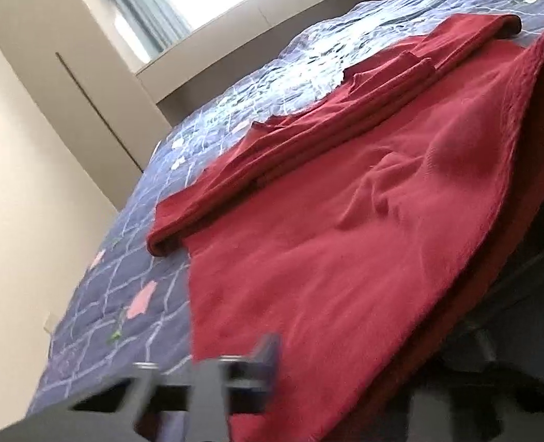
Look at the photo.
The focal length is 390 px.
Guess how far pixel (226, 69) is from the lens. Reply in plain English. From where the picture was taken, pixel (226, 69) is about 197.8 centimetres away.
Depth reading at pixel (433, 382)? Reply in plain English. Pixel (433, 382) has a depth from the camera of 7.8 centimetres.
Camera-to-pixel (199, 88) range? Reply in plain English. The camera is separated from pixel (199, 88) by 204.3 centimetres.
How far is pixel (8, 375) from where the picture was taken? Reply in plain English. The z-distance from the camera to pixel (8, 375) is 93.7 centimetres.
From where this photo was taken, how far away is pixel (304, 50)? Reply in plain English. From where the picture was taken, pixel (304, 50) is about 119.0 centimetres away.
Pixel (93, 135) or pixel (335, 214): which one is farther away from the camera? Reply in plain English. Of pixel (93, 135) and pixel (335, 214), the one sitting further away is pixel (93, 135).
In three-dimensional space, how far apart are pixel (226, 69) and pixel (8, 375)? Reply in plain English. The direct distance between pixel (226, 69) and pixel (8, 375) works out to 176.2 centimetres.
